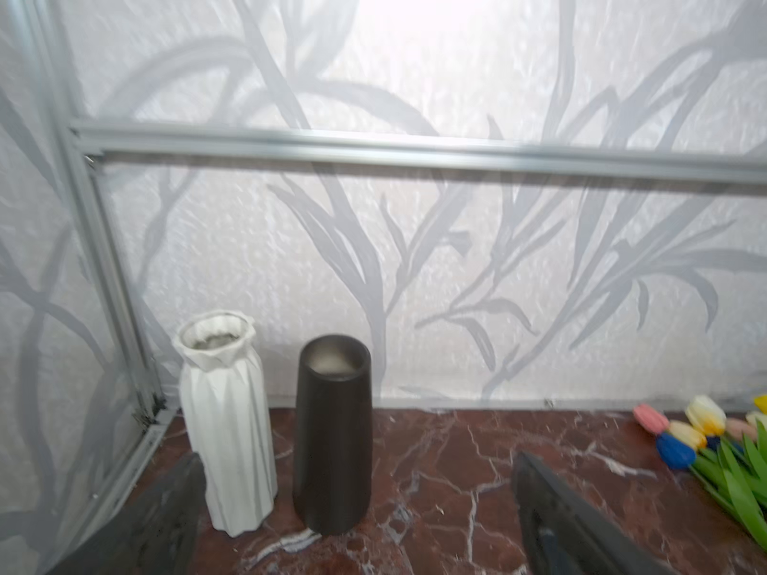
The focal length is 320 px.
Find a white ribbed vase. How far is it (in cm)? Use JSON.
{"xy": [228, 423], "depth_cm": 30.4}
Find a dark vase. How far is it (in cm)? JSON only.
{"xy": [332, 432], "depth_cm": 32.1}
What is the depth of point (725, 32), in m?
0.39
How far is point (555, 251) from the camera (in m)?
0.49
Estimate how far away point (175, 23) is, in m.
0.36
